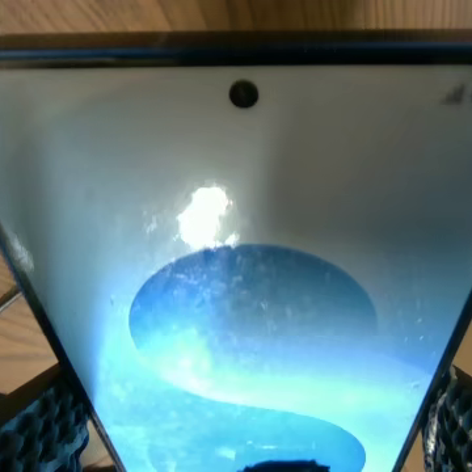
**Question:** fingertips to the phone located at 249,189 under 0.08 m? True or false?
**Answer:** true

